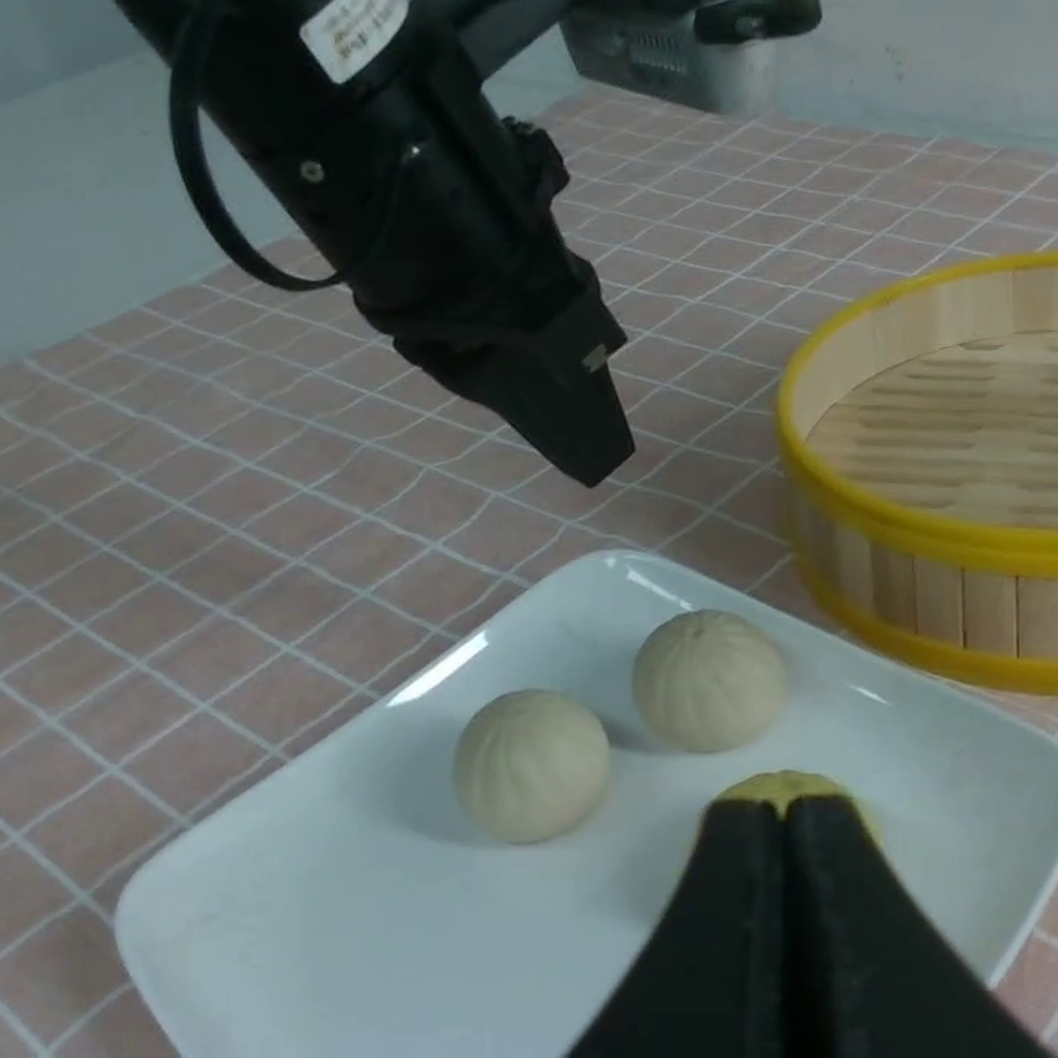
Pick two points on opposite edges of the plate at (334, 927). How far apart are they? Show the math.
Actual size ≈ 29.8 cm
Edge pixels: (132, 877), (1033, 728)
Size in the image = sqrt((1033 - 132)^2 + (877 - 728)^2) = 913 px
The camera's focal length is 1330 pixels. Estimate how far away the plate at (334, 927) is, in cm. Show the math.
Distance from the camera = focal length * actual size / size in the image = 1330 * 29.8 / 913 = 43.4 cm
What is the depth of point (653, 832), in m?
0.445
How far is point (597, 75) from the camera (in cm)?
38.6
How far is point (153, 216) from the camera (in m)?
0.977
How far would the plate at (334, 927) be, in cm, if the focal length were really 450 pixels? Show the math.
Distance from the camera = focal length * actual size / size in the image = 450 * 29.8 / 913 = 14.7 cm
